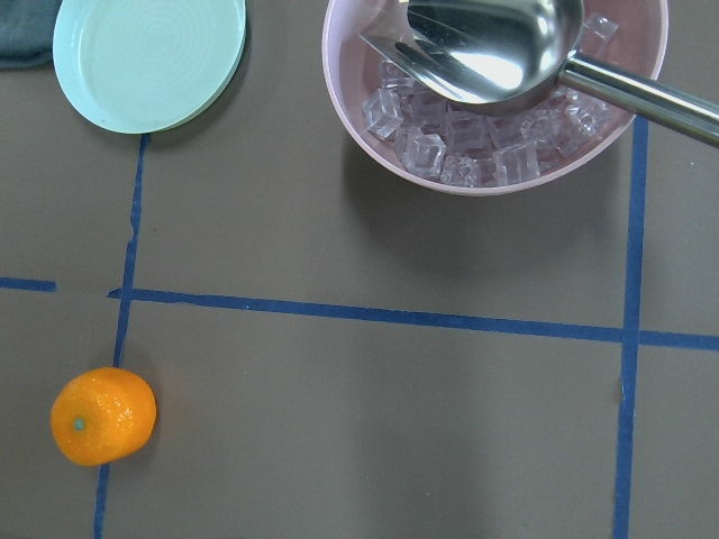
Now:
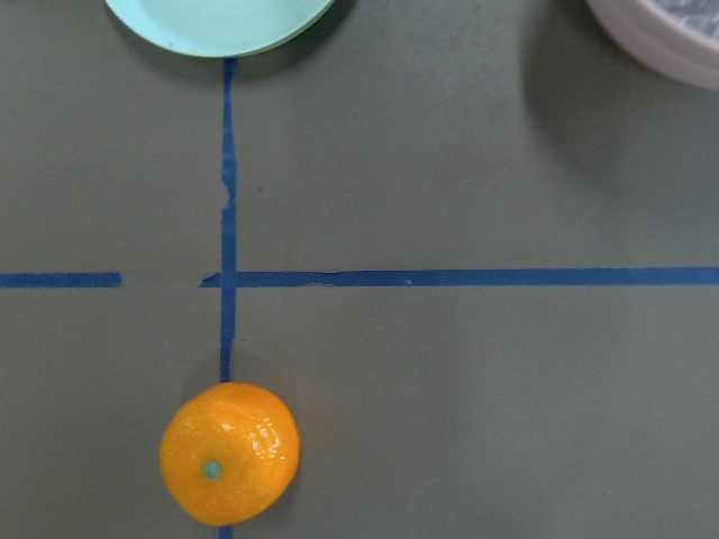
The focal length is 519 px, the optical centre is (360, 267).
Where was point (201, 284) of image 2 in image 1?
[108, 295]
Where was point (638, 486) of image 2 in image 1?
[391, 476]
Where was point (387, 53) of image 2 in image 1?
[251, 138]
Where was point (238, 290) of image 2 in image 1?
[132, 302]
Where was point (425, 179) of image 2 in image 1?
[267, 232]
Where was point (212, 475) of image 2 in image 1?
[78, 428]
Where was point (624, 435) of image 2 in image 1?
[384, 436]
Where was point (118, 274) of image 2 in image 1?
[54, 283]
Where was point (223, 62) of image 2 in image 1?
[140, 136]
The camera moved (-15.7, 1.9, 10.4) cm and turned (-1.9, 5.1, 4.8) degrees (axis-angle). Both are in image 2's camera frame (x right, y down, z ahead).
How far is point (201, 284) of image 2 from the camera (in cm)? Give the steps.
In image 1: (108, 295)
Lens distortion: small
Corrected for the turn = (108, 295) rotated by (1.9, -5.1, -4.8) degrees = (52, 303)
Disparity in x = 52 − 201 = -149 px
Pixels from centre = 52 − 360 = -308 px
Depth = (focal length × move right − pixels from centre × move ahead) ÷ disparity = (519 × (-15.7) − (-308) × 10.4) ÷ (-149) = (-8148.3 − (-3203.2)) ÷ (-149) = -4945.1 ÷ (-149) = 33.2 cm
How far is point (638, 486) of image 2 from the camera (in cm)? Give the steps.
In image 1: (391, 476)
Lens distortion: small
Corrected for the turn = (391, 476) rotated by (1.9, -5.1, -4.8) degrees = (361, 454)
Disparity in x = 361 − 638 = -277 px
Pixels from centre = 361 − 360 = 1 px
Depth = (focal length × move right − pixels from centre × move ahead) ÷ disparity = (519 × (-15.7) − 1 × 10.4) ÷ (-277) = (-8148.3 − 10.4) ÷ (-277) = -8158.7 ÷ (-277) = 29.5 cm
